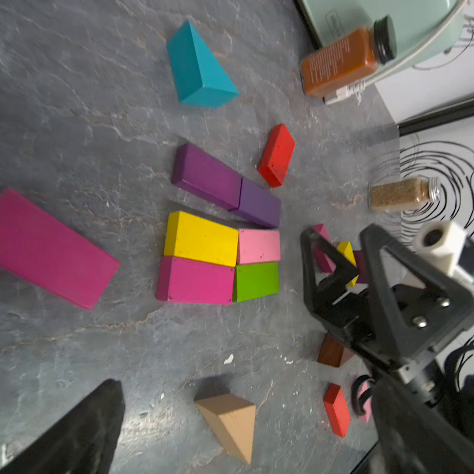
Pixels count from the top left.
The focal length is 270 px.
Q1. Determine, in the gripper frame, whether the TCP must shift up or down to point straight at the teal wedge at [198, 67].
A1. Up

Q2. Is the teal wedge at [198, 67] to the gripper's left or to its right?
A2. Left

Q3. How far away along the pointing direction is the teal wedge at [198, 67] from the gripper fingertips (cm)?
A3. 15.5cm

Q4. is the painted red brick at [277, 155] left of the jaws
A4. No

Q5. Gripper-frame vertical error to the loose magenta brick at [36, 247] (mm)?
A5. Up by 29mm

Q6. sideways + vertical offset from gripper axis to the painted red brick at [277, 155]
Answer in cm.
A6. Right by 3.4cm / up by 3.6cm

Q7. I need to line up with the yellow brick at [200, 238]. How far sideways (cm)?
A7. Left by 3.4cm

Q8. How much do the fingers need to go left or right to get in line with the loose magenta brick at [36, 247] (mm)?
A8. Left by 98mm

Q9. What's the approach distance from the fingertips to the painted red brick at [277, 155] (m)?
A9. 0.223m

